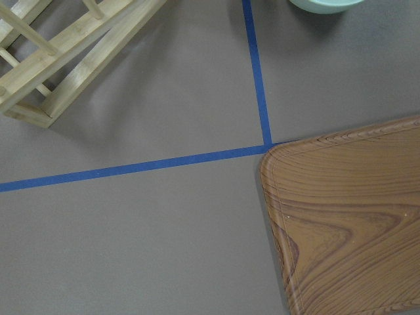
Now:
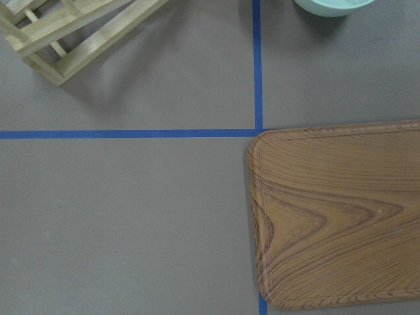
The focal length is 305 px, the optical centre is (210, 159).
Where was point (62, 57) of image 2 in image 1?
[46, 96]
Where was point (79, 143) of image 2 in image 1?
[79, 185]
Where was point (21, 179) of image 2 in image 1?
[23, 232]
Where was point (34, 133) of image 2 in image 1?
[29, 182]
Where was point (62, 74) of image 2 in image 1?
[49, 115]
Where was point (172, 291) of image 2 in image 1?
out of view
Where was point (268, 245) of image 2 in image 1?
[294, 267]
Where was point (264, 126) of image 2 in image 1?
[273, 141]
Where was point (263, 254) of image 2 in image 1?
[290, 276]
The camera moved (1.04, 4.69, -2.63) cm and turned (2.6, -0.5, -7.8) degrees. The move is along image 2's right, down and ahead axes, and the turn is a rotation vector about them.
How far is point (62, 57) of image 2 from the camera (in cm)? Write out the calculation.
Same point in image 1: (46, 96)
Lens distortion: small
Without the rotation = (46, 96) rotated by (-2.6, 0.5, 7.8) degrees = (60, 89)
Disparity in y = 89 - 57 = 32 px
Pixels from centre = 89 - 159 = -70 px
Depth = (focal length · move down - pixels from centre · move ahead) / disparity = (305 · 4.69 - (-70) · (-2.63)) / 32 = (1430.45 - 184.1) / 32 = 1246.35 / 32 = 38.9 cm
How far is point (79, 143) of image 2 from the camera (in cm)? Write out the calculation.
Same point in image 1: (79, 185)
Lens distortion: small
Without the rotation = (79, 185) rotated by (-2.6, 0.5, 7.8) degrees = (78, 181)
Disparity in y = 181 - 143 = 38 px
Pixels from centre = 181 - 159 = 22 px
Depth = (focal length · move down - pixels from centre · move ahead) / disparity = (305 · 4.69 - 22 · (-2.63)) / 38 = (1430.45 - (-57.86)) / 38 = 1488.31 / 38 = 39.2 cm
